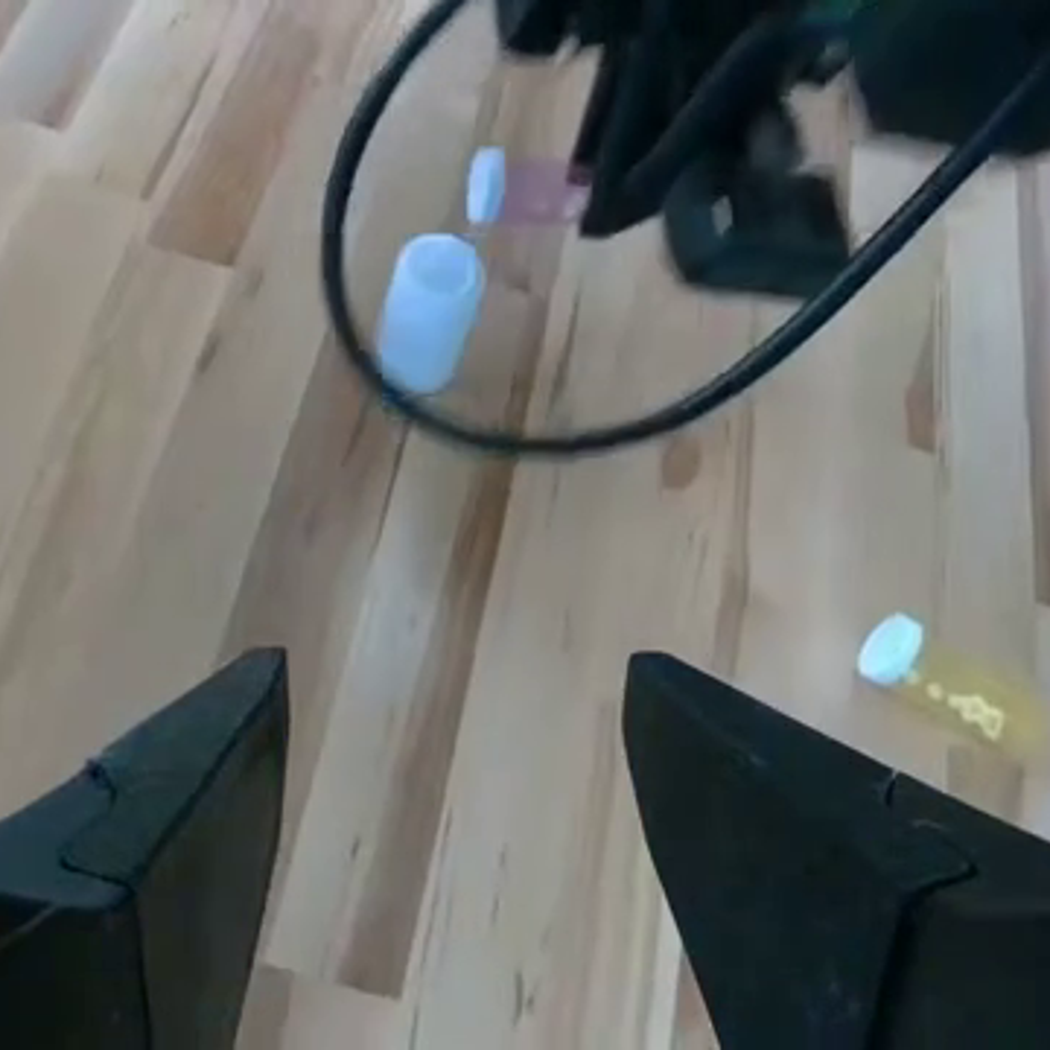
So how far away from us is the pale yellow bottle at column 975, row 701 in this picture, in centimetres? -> 36.2 cm.
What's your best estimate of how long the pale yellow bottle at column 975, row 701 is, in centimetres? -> 8.1 cm.
